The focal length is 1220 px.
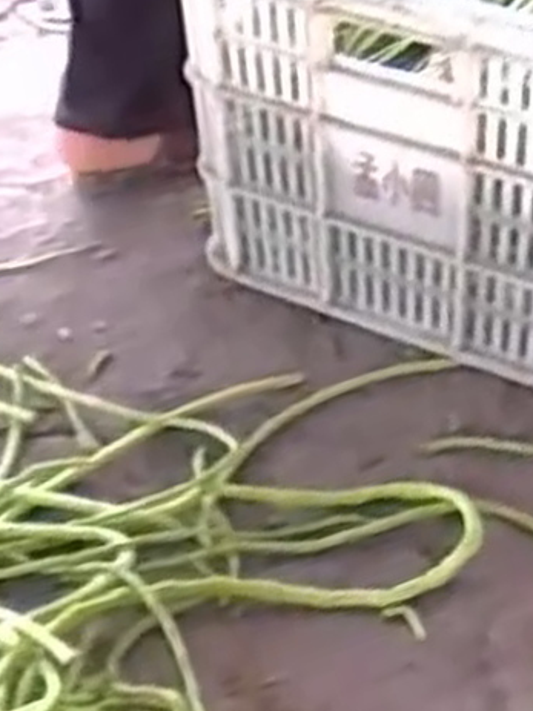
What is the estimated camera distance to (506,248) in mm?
930

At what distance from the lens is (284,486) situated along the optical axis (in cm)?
92.6

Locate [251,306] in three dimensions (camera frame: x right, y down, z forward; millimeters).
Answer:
(-13, -45, 1118)

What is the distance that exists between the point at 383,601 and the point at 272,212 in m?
0.368

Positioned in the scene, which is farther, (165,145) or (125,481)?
(165,145)

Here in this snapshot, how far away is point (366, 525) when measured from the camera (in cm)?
88.9

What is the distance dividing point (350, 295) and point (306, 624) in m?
0.336

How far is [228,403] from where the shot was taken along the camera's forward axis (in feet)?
3.330

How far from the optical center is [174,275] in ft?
3.829

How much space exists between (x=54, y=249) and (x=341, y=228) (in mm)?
327

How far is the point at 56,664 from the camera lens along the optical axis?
2.565 ft

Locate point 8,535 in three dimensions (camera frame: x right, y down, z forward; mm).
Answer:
(-185, 130, 895)

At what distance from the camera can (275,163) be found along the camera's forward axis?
100.9 cm

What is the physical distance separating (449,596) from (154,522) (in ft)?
0.719

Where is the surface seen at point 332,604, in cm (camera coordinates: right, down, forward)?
(4.5, 17.0, 83.1)

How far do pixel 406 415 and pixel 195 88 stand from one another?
1.041ft

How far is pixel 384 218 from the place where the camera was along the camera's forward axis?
3.202 feet

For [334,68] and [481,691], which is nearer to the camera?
[481,691]

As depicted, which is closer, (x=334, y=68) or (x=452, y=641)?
(x=452, y=641)

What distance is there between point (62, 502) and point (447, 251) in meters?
0.355

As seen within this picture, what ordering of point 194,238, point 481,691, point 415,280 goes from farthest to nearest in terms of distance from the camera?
1. point 194,238
2. point 415,280
3. point 481,691

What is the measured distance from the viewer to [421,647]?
0.795m

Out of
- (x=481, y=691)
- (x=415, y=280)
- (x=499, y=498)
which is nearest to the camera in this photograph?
(x=481, y=691)
